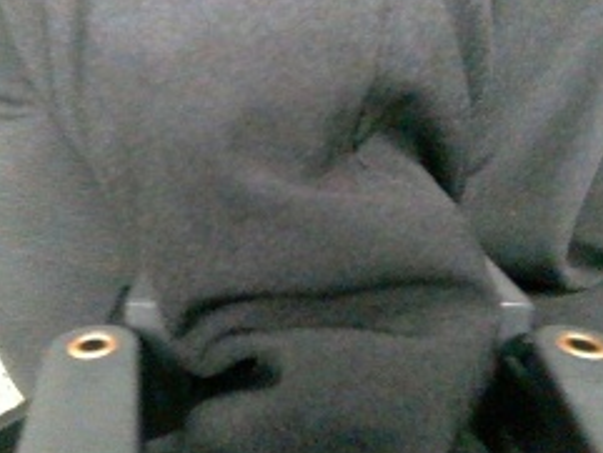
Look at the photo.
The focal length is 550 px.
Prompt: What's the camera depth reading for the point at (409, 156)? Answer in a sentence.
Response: The picture puts the point at (409, 156) at a depth of 0.078 metres.

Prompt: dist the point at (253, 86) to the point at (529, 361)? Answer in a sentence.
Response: The point at (253, 86) and the point at (529, 361) sit about 0.049 metres from each other.

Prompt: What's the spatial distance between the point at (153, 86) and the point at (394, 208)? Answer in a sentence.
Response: The segment joining the point at (153, 86) and the point at (394, 208) has a length of 0.035 metres.

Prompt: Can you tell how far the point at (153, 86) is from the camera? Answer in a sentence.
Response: The distance between the lens and the point at (153, 86) is 0.070 metres.

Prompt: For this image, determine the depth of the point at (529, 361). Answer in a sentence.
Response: The point at (529, 361) has a depth from the camera of 0.072 metres.

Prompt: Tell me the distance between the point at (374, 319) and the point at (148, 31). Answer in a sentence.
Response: The direct distance between the point at (374, 319) and the point at (148, 31) works out to 0.049 metres.

